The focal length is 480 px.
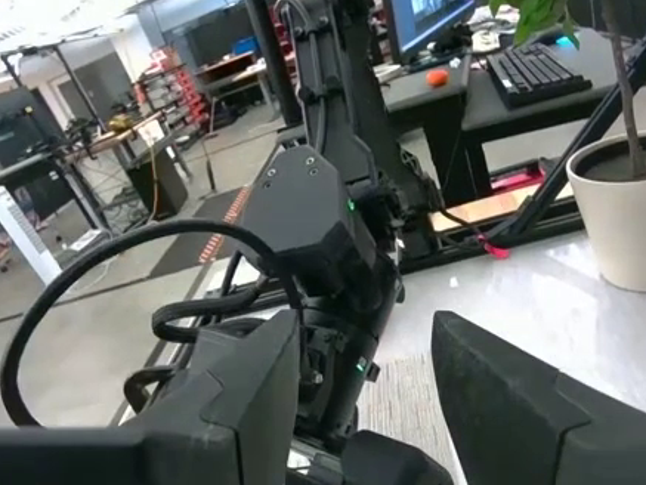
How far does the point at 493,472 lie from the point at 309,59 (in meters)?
0.363

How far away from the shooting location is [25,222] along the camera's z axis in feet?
11.922

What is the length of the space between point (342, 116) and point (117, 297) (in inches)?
130.96

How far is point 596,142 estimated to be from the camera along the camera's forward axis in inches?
20.80

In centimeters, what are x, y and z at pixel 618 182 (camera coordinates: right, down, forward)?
(27.8, -5.6, 44.7)

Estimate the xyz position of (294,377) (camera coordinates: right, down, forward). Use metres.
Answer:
(-0.006, 0.027, 0.095)

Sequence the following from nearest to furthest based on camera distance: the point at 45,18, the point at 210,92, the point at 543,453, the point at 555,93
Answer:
the point at 543,453
the point at 555,93
the point at 45,18
the point at 210,92

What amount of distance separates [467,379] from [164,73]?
5.455 meters

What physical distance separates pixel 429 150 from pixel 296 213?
881 millimetres

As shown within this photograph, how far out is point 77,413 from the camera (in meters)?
2.277

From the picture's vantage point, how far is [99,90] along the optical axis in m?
4.708

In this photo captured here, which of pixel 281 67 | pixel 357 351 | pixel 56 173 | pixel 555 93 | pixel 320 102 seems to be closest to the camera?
pixel 357 351

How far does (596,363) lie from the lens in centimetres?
44.4

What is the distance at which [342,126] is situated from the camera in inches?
14.32

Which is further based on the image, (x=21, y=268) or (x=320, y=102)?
(x=21, y=268)

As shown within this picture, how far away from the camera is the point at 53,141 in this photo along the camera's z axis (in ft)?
12.720

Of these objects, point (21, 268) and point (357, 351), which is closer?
point (357, 351)

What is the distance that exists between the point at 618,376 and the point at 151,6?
565.3 centimetres

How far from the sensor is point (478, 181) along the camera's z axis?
1.130 m

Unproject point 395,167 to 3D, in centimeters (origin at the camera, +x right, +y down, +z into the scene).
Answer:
(9.1, -9.3, 60.0)

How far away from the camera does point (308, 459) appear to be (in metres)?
0.247

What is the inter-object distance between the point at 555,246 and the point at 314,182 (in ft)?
1.581

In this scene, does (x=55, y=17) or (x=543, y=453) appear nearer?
(x=543, y=453)
